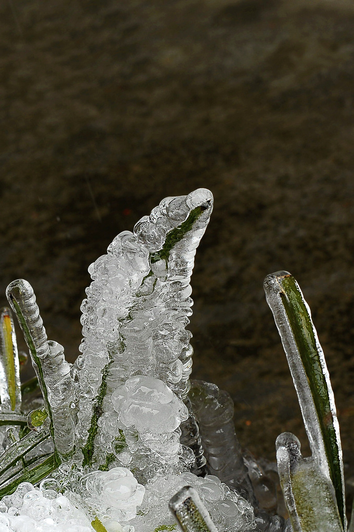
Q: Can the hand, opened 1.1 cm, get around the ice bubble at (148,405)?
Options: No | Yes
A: No
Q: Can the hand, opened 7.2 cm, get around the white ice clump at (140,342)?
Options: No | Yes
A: Yes
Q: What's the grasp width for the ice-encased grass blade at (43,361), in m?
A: 0.009 m
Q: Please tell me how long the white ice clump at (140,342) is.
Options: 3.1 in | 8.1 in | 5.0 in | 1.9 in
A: 3.1 in
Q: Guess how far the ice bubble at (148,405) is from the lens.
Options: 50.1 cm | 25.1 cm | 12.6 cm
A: 25.1 cm
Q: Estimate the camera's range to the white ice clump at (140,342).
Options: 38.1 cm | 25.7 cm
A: 25.7 cm
